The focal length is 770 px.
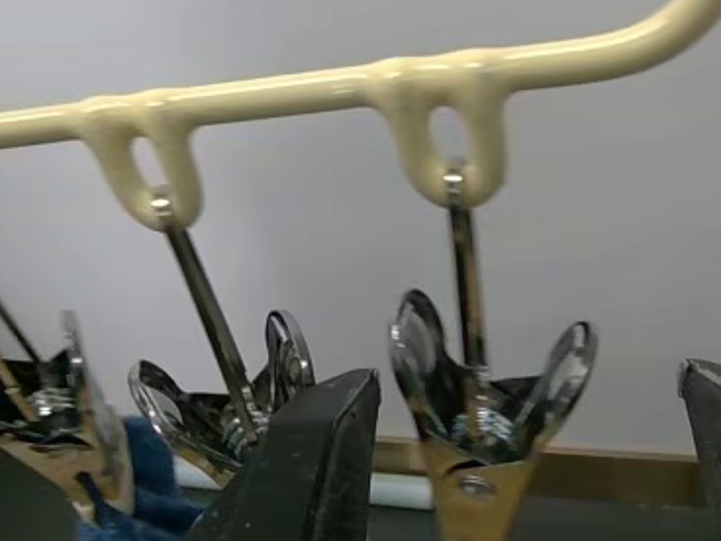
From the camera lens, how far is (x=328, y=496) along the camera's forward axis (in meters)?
0.074

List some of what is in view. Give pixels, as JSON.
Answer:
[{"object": "end clip", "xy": [486, 408]}]

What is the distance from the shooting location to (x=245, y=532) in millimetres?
69

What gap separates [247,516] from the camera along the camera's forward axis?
7.0 centimetres

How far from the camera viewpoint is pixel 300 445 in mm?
79

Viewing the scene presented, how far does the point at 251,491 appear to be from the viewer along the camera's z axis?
73mm

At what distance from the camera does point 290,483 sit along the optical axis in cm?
7.4
